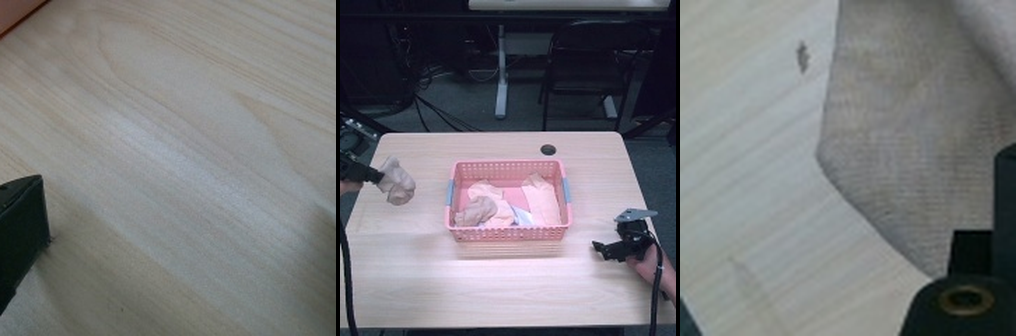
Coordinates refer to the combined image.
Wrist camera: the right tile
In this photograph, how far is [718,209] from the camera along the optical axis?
35.0 cm

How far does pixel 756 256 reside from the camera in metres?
0.341

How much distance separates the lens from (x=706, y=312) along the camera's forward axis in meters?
0.345

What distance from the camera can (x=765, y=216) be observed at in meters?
0.343

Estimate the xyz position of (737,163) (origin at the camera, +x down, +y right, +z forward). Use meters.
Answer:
(-0.002, -0.051, 0.350)

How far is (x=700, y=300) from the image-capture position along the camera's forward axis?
0.346 metres

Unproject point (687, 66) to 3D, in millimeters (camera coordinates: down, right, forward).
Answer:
(-51, -77, 365)

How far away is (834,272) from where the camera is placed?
0.329 m

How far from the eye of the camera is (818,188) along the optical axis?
0.336 metres

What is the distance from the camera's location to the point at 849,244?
1.078ft

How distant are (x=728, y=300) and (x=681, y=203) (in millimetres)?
53
